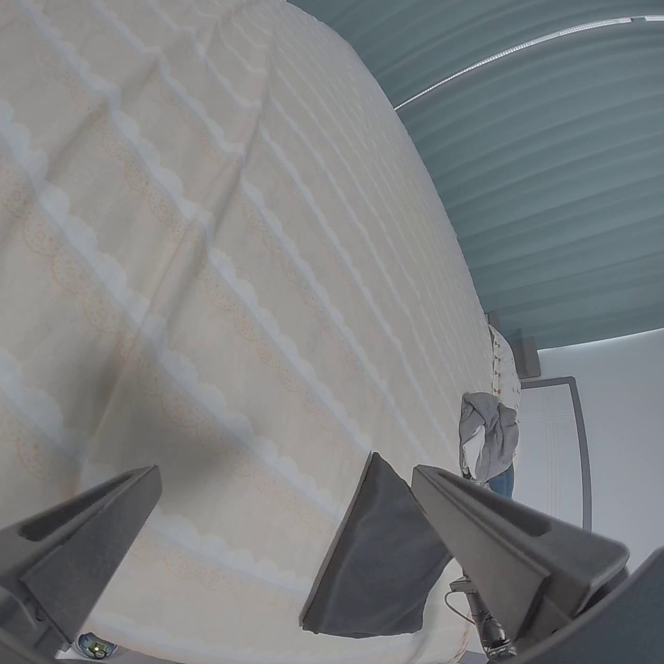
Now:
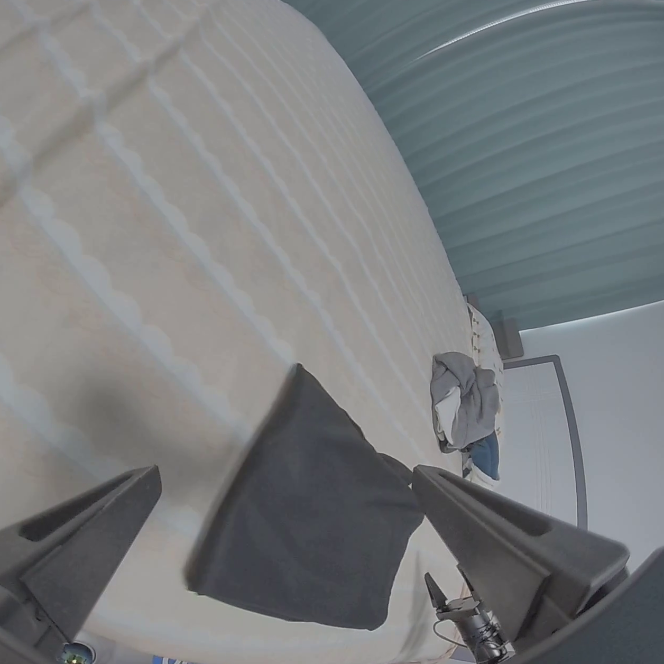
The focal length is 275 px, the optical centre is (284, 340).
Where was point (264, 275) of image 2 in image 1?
[351, 380]
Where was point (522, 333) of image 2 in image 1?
[539, 353]
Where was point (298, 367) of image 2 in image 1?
[375, 455]
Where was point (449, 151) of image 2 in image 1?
[477, 174]
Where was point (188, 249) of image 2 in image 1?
[301, 379]
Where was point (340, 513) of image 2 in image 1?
[396, 558]
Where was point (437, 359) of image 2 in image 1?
[466, 399]
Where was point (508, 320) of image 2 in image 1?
[527, 338]
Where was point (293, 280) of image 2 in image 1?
[369, 375]
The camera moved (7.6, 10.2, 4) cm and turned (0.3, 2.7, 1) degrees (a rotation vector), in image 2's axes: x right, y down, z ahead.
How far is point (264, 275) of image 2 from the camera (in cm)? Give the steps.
In image 1: (351, 380)
Lens distortion: small
Without the rotation = (351, 380) rotated by (-0.3, -2.7, -1) degrees = (338, 380)
Disparity in y = 380 - 275 = 105 px
Pixels from centre = 380 - 340 = 40 px
Depth = (focal length · move down - pixels from centre · move ahead) / disparity = (275 · 10.2 - 40 · 4) / 105 = (2805 - 160) / 105 = 2645 / 105 = 25.2 cm
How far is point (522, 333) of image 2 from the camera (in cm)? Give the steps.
In image 1: (539, 353)
Lens distortion: too large to triangulate
Estimated depth ≈ 145.6 cm
